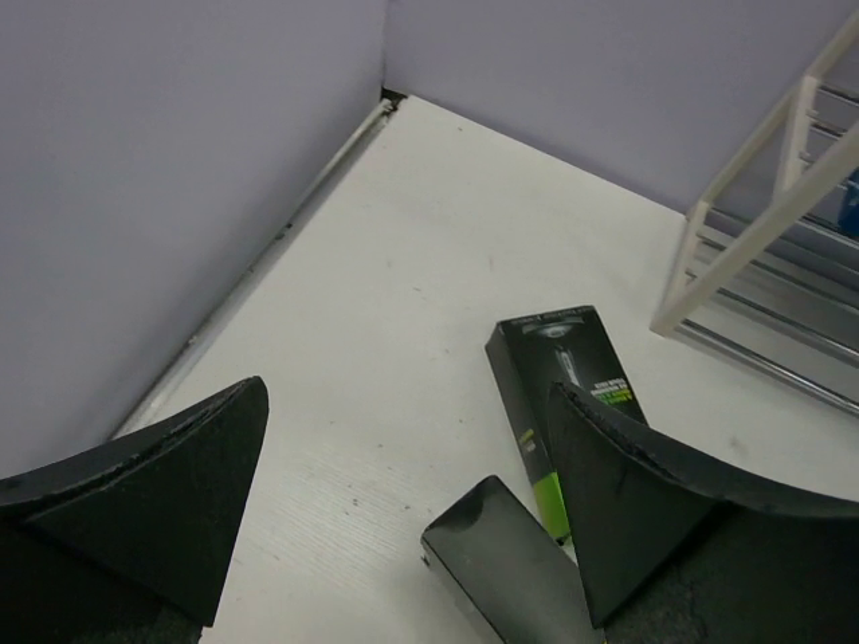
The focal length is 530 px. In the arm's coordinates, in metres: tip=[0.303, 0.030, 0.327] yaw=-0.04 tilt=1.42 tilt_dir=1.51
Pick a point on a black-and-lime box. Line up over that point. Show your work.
Black-and-lime box: pixel (534, 352)
Where the gripper would land: (373, 546)
Offset right in the image: about 0.126 m
Offset up in the image: about 0.153 m
Image right, in the arm's axes = (cos(yaw), sin(yaw)) = (cos(-0.04), sin(-0.04)) = (0.999, -0.040)
Image up, in the arm's axes = (-sin(yaw), cos(yaw)) = (0.040, 0.999)
Move = offset right * image right + offset up * image up = 0.126 * (0.999, -0.040) + 0.153 * (0.040, 0.999) = (0.132, 0.148) m
Goal = tip + move = (0.303, 0.030) + (0.132, 0.148) = (0.435, 0.178) m
Length of the move = sqrt(0.132^2 + 0.148^2) = 0.198 m
Lined up before the move (within 0.02 m)? 0.198 >= 0.02, so no
